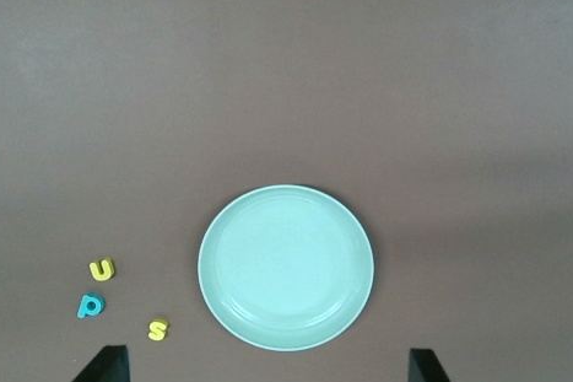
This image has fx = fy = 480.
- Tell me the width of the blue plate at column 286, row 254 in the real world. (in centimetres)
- 19.7 centimetres.
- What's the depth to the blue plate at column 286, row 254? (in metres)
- 0.552 metres.
